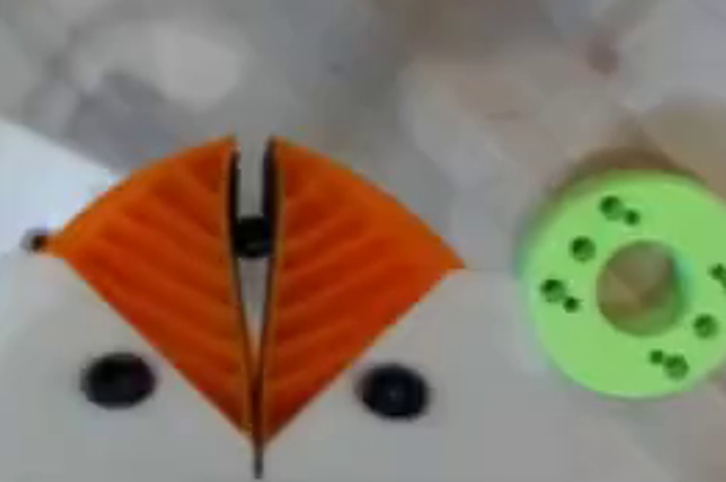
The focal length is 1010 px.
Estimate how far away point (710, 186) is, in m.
0.402
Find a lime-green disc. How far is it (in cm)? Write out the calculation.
Location: (635, 281)
Edges: (640, 173), (640, 397)
Apparent span = 397 - 173 = 224 px
Real span ≈ 8.8 cm
Depth = focal length × real span / apparent span = 1010 × 8.8 / 224 = 39.7 cm
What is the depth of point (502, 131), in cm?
40.0
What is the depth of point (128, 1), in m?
0.394
